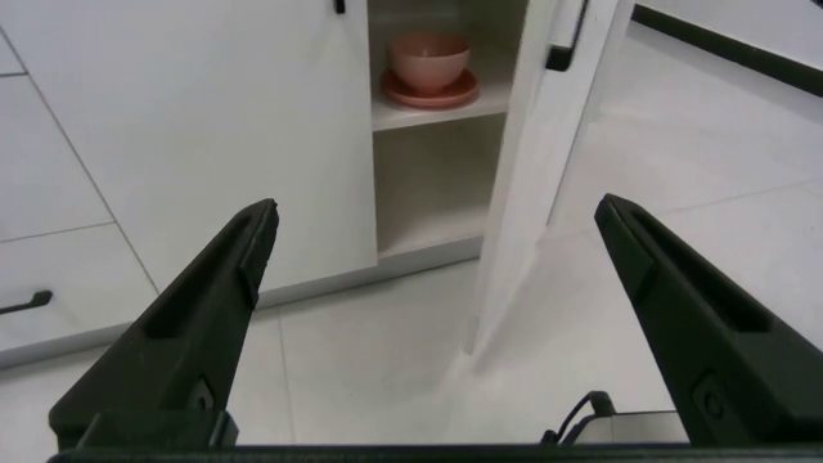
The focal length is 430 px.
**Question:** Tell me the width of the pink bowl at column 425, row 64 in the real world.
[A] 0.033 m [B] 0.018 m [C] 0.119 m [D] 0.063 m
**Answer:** [C]

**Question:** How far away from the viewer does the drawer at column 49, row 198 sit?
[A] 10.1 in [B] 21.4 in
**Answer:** [B]

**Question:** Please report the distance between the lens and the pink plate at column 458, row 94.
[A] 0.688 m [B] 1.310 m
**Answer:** [A]

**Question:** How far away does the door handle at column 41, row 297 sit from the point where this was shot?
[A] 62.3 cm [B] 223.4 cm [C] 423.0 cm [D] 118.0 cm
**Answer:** [A]

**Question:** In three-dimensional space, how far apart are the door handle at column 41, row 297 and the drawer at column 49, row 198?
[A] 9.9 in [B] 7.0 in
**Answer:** [B]

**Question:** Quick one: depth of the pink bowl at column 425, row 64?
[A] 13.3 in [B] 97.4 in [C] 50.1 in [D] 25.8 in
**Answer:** [D]

